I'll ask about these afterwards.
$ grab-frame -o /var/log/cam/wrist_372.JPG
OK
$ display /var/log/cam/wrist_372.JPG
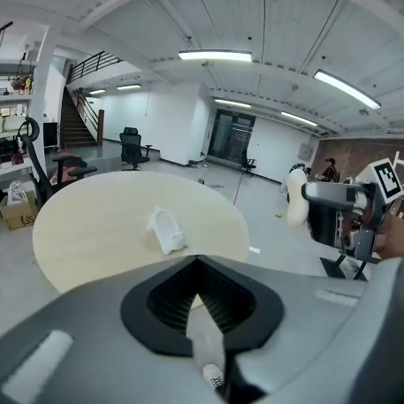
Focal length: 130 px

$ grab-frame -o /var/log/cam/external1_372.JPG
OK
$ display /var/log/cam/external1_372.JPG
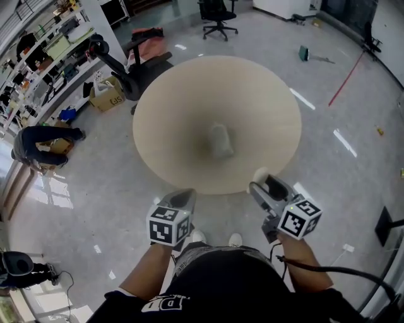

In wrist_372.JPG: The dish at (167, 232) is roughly 3.0 inches across.
